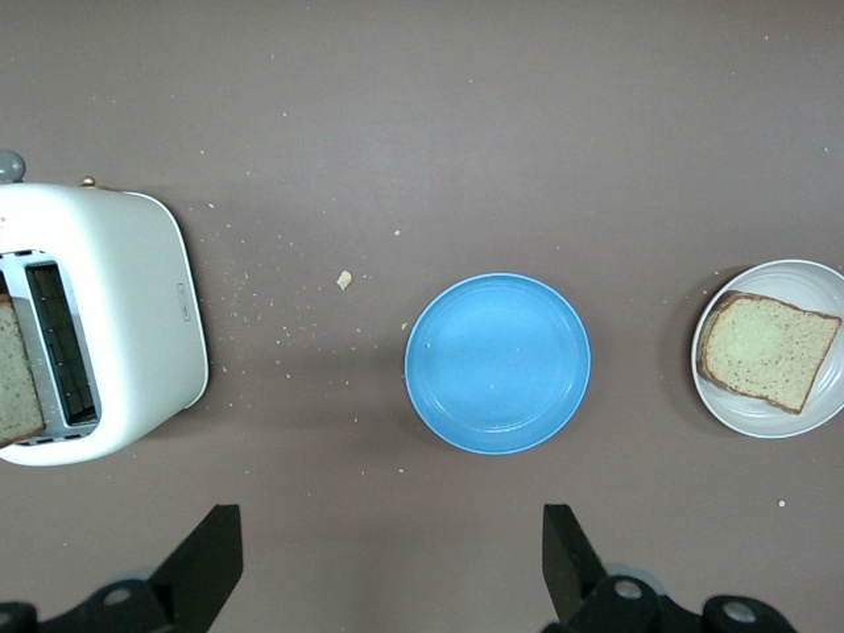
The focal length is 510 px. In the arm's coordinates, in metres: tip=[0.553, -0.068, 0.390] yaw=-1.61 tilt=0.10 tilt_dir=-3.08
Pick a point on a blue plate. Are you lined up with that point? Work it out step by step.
Blue plate: at (496, 359)
Spot straight below the gripper: (413, 312)
Gap right in the image ≈ 0.090 m
Gap up in the image ≈ -0.054 m
Image right, in the arm's axes = (cos(yaw), sin(yaw)) = (cos(-1.61), sin(-1.61)) = (-0.039, -0.999)
Image up, in the arm's axes = (-sin(yaw), cos(yaw)) = (0.999, -0.039)
Move = gap right × image right + gap up × image up = 0.090 × (-0.039, -0.999) + (-0.054) × (0.999, -0.039) = (-0.057, -0.088) m
Goal = tip + move = (0.553, -0.068) + (-0.057, -0.088) = (0.496, -0.156) m
Distance to move = √((-0.057)² + (-0.088)²) = 0.105 m
Lined up (within 0.02 m)? 0.105 ≥ 0.02, so no
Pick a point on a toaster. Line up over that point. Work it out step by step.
Toaster: at (95, 269)
Spot straight below the gripper: (413, 312)
Gap right in the image ≈ -0.239 m
Gap up in the image ≈ 0.065 m
Image right, in the arm's axes = (cos(yaw), sin(yaw)) = (cos(-1.61), sin(-1.61)) = (-0.039, -0.999)
Image up, in the arm's axes = (-sin(yaw), cos(yaw)) = (0.999, -0.039)
Move = gap right × image right + gap up × image up = -0.239 × (-0.039, -0.999) + 0.065 × (0.999, -0.039) = (0.074, 0.236) m
Goal = tip + move = (0.553, -0.068) + (0.074, 0.236) = (0.627, 0.168) m
Distance to move = √(0.074² + 0.236²) = 0.247 m
Lined up to begin with (within 0.02 m)? 0.247 ≥ 0.02, so no
